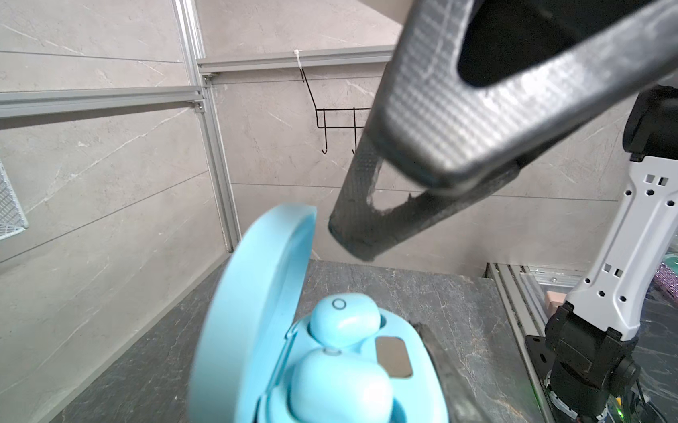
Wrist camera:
In camera coordinates, point x=131, y=280 has a depth of 0.583 m.
The picture puts point x=476, y=334 at a depth of 0.507 m.
Measured from the camera, point x=594, y=401 is 0.343 m away.
Point x=349, y=398 and point x=476, y=334 are 0.548 m apart.
